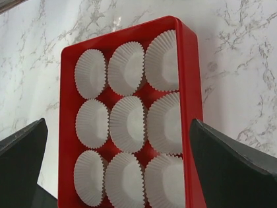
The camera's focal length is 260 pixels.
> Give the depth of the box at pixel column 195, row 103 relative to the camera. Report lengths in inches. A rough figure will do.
around 12 in
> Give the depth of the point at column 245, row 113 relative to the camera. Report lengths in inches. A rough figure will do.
around 12 in
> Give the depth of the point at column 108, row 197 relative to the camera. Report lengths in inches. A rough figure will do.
around 14 in
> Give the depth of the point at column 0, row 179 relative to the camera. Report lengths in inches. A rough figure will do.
around 4 in
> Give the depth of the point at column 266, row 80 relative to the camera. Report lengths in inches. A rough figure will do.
around 12 in
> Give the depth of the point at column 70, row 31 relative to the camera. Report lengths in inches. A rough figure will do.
around 19 in
